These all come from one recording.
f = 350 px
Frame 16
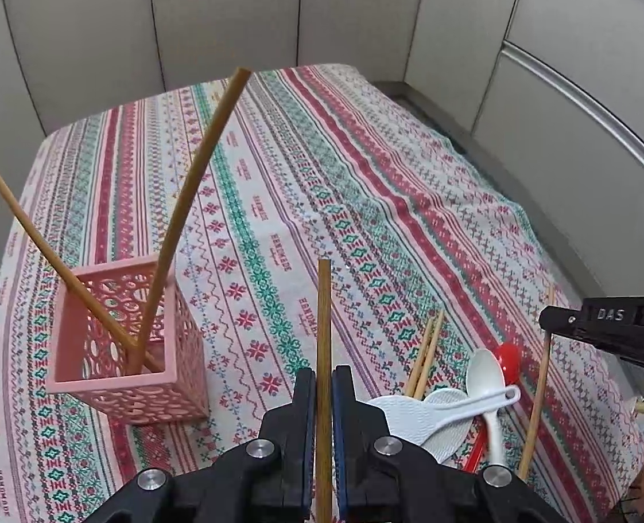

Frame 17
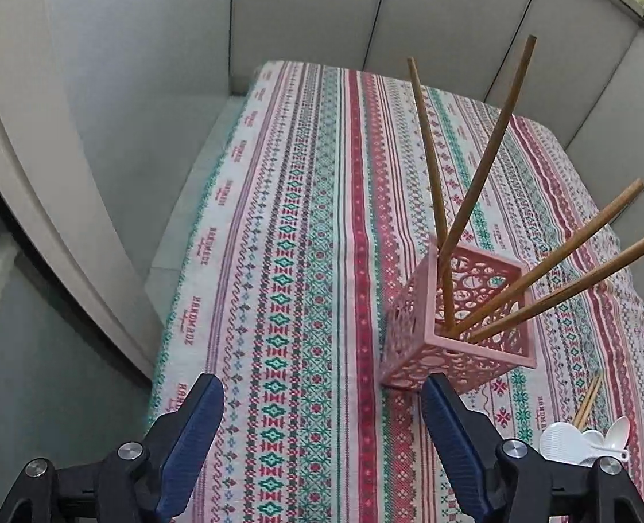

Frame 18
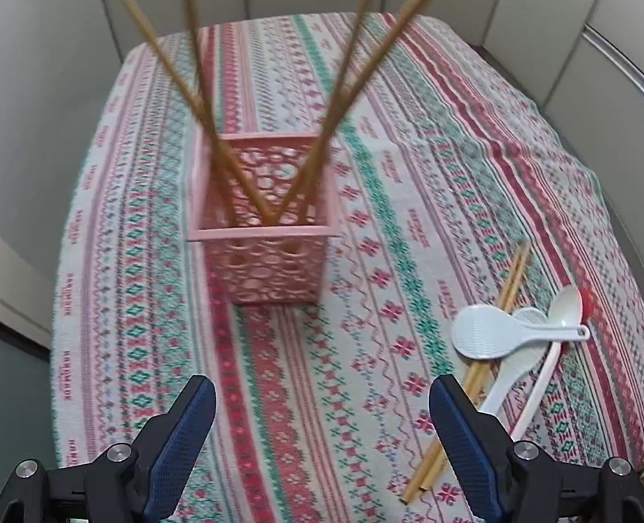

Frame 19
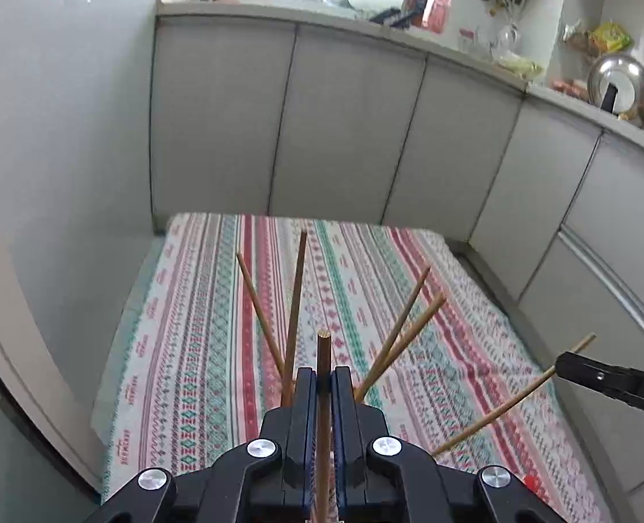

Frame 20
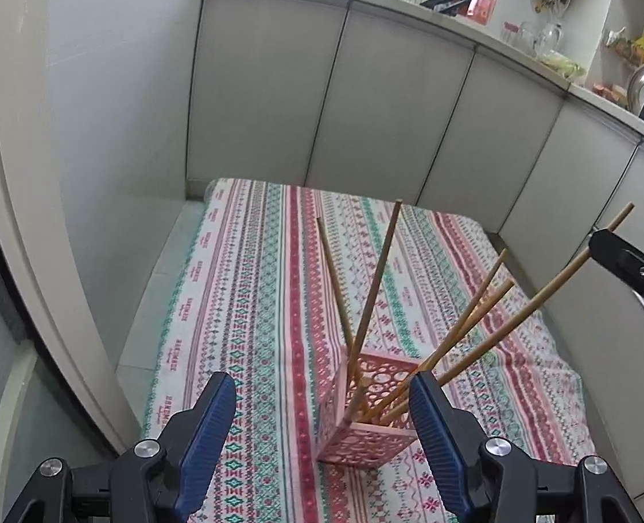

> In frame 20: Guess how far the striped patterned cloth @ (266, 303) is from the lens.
Maybe 45.3 cm.
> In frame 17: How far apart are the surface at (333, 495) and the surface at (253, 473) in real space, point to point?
roughly 5.8 cm
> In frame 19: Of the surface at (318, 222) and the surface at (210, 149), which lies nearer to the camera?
Should be the surface at (318, 222).
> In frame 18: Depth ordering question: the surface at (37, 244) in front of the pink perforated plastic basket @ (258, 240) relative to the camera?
no
